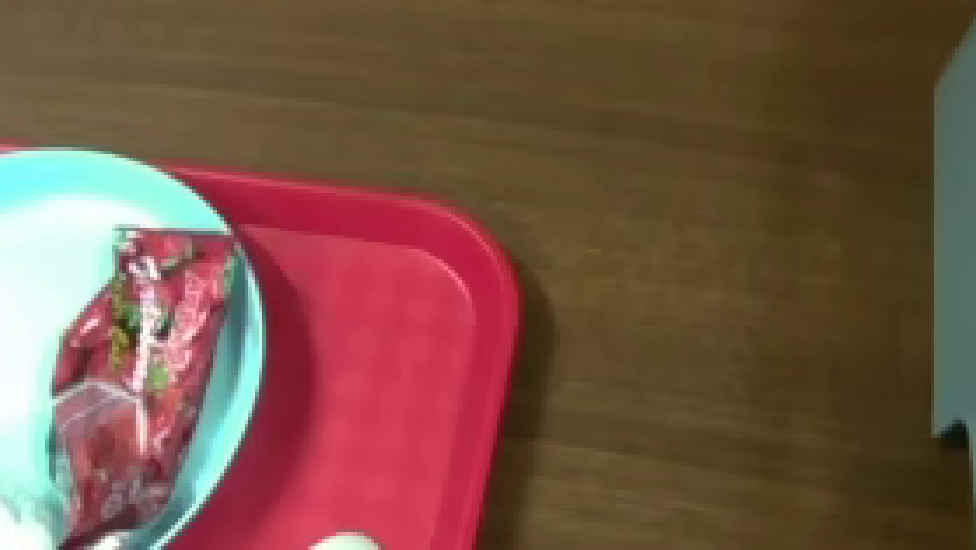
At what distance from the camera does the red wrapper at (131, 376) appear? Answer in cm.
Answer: ~38.3 cm
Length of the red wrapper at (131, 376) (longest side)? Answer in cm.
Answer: ~11.4 cm
